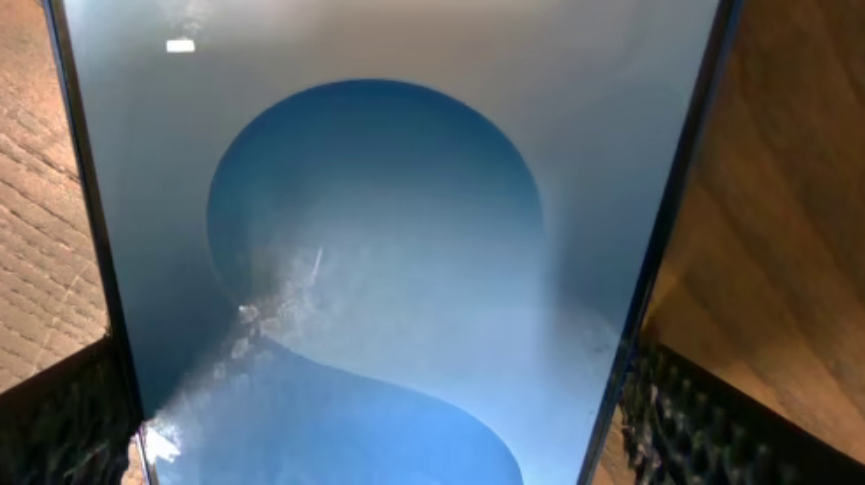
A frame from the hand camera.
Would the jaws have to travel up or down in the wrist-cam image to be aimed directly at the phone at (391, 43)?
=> It's up.
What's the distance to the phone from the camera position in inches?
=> I'd estimate 2.6 inches.
